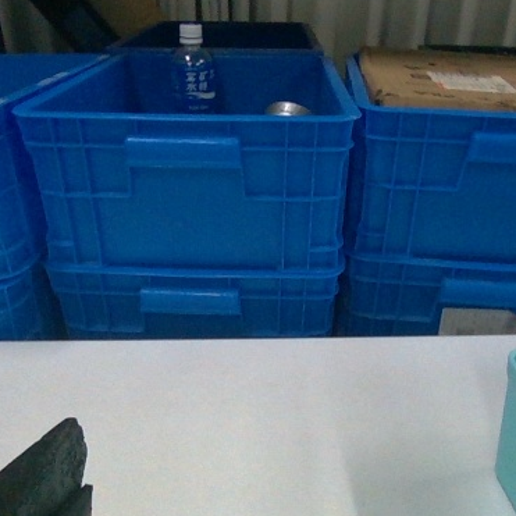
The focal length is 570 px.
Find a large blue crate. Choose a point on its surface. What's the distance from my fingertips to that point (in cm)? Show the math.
Where the fingertips would meet: at (319, 428), depth ≈ 10.0 cm
Large blue crate: at (150, 187), depth ≈ 53.4 cm
Ahead = object depth − fingertip depth = 53.4 − 10.0 = 43.4 cm
Right of the fingertips ≈ -12.2 cm
Down from the fingertips ≈ -13.1 cm
Straight-line distance = √(ahead² + right² + down²) = √(43.4² + (-12.2)² + (-13.1)²) = 46.9 cm
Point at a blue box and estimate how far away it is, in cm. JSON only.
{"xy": [484, 187], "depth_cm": 56.4}
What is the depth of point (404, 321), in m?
0.652
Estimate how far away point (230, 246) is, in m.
0.568
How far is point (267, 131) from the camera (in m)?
0.502
